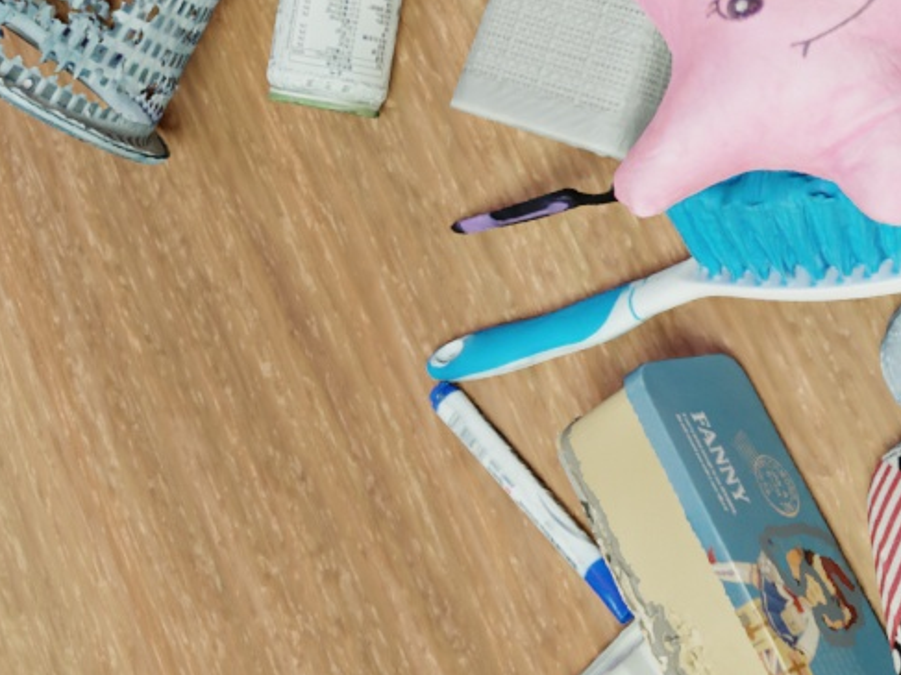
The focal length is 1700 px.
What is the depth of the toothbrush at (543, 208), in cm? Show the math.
Opposite edges: (450, 228), (609, 191)
Real size parallel to the image plane ≈ 7.2 cm
Size in the image = √((609 - 450)² + (228 - 191)²) = 163 px
Depth = focal length × real size / size in the image = 1700 × 7.2 / 163 = 75.1 cm
